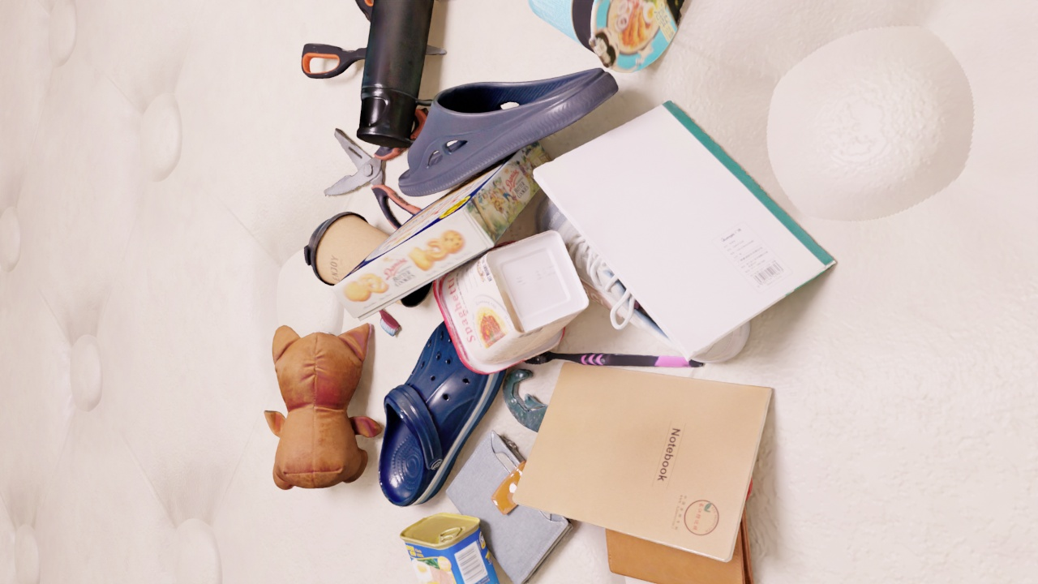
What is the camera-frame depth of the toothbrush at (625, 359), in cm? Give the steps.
Opposite edges: (527, 359), (703, 364)
Real size across the view ≈ 16.6 cm
Size in pixels = sqrt((703 - 527)^2 + (364 - 359)^2) = 176 px
Focal length ≈ 740 px
Depth = focal length * real size / size in pixels = 740 * 16.6 / 176 = 69.8 cm
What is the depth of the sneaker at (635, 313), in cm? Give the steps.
Opposite edges: (536, 222), (741, 351)
Real size across the view ≈ 21.5 cm
Size in pixels = sqrt((741 - 536)^2 + (351 - 222)^2) = 242 px
Depth = focal length * real size / size in pixels = 740 * 21.5 / 242 = 65.7 cm
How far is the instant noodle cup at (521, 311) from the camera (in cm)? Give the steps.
Opposite edges: (447, 331), (577, 275)
Real size across the view ≈ 13.1 cm
Size in pixels = sqrt((577 - 447)^2 + (331 - 275)^2) = 142 px
Depth = focal length * real size / size in pixels = 740 * 13.1 / 142 = 68.3 cm
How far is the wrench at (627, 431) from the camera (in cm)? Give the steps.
Opposite edges: (537, 434), (756, 462)
Real size across the view ≈ 20.7 cm
Size in pixels = sqrt((756 - 537)^2 + (462 - 434)^2) = 221 px
Depth = focal length * real size / size in pixels = 740 * 20.7 / 221 = 69.3 cm
